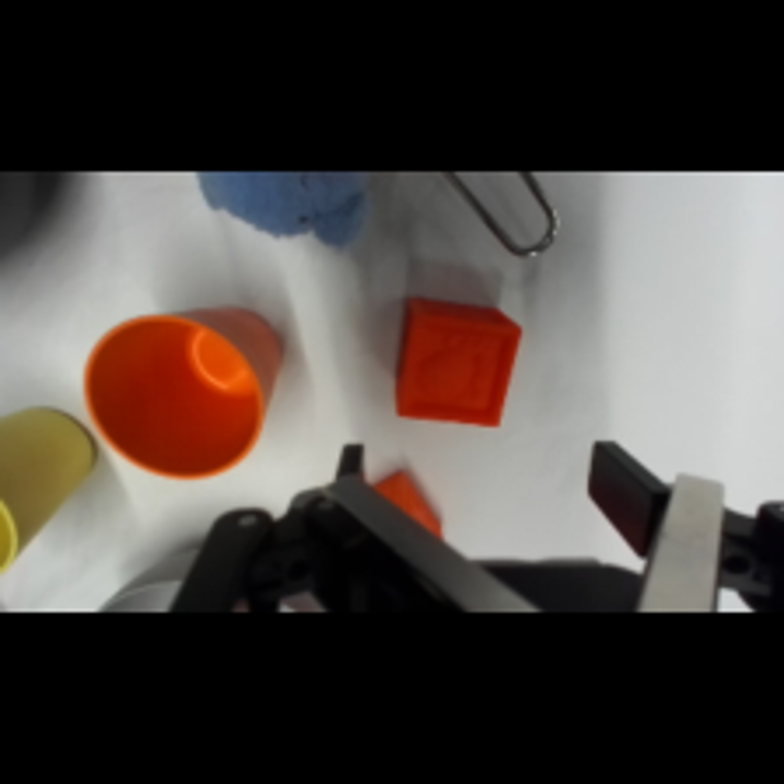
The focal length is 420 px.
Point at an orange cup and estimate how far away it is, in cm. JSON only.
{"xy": [176, 393], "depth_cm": 23.7}
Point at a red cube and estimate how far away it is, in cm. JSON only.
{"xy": [460, 362], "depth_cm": 21.2}
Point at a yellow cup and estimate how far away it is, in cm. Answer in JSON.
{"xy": [36, 467], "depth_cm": 23.0}
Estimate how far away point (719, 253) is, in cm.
23.8
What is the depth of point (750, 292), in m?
0.24
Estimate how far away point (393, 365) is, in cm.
26.0
